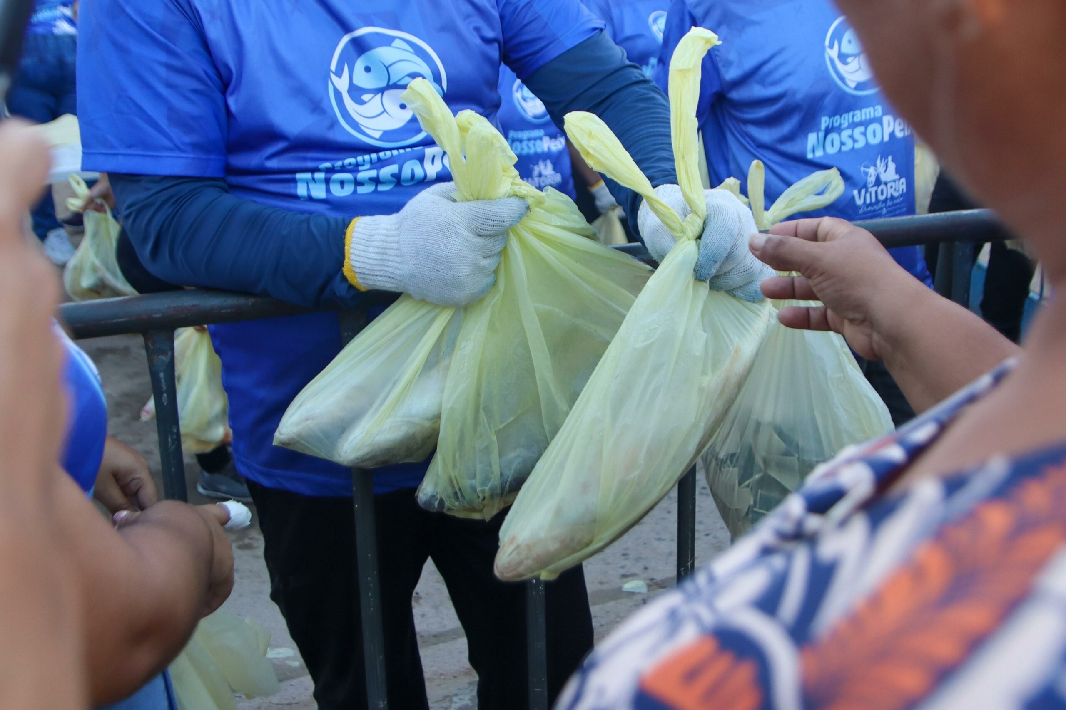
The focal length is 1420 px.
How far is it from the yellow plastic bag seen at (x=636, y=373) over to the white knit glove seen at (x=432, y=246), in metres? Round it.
about 0.22 metres
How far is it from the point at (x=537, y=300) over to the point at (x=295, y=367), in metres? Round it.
about 0.27 metres
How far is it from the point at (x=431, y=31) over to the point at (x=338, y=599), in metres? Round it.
about 0.59 metres
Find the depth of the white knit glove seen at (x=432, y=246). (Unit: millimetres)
about 1275 millimetres
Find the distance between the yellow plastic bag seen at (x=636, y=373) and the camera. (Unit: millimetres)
about 1241 millimetres
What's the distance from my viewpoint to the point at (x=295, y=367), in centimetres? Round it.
about 143 centimetres
